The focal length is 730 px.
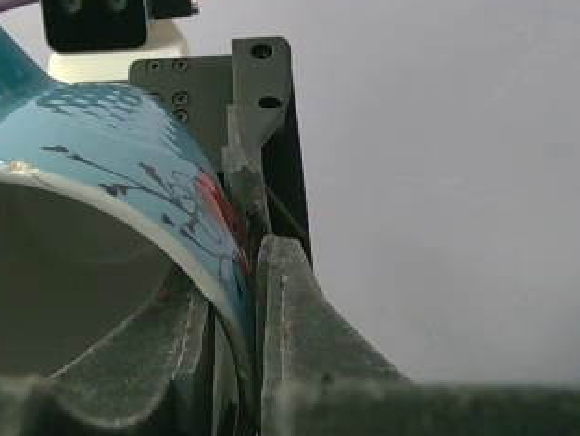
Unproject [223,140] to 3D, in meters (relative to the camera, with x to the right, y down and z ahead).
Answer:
(-0.023, -0.027, 0.253)

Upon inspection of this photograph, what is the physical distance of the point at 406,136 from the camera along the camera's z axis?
0.645 m

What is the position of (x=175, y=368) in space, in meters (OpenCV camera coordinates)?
(-0.014, 0.018, 0.087)

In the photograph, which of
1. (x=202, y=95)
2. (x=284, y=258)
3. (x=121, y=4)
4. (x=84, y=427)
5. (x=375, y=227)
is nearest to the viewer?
(x=84, y=427)

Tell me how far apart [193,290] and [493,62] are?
566mm

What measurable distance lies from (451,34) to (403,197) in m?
0.150

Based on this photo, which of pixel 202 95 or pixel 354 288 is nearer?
pixel 202 95

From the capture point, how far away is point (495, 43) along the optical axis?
0.622 m

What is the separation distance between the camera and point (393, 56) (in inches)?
24.63

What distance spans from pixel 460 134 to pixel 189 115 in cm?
43.1

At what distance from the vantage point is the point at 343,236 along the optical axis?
2.203 ft

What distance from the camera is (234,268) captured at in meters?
0.129

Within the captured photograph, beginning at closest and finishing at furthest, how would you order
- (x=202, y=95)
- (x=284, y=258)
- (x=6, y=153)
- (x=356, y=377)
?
(x=356, y=377) < (x=6, y=153) < (x=284, y=258) < (x=202, y=95)

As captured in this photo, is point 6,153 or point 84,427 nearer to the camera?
point 84,427

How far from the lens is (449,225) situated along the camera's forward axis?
26.27 inches

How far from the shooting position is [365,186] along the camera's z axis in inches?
25.91

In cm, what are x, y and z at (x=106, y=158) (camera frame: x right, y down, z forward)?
(-3.1, -1.0, 12.1)

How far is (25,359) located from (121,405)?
0.111m

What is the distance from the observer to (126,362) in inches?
3.44

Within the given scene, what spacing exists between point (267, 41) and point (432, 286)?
46.3cm

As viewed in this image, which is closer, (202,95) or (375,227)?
(202,95)

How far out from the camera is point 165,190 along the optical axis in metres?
0.124

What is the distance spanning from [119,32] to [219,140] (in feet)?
0.238
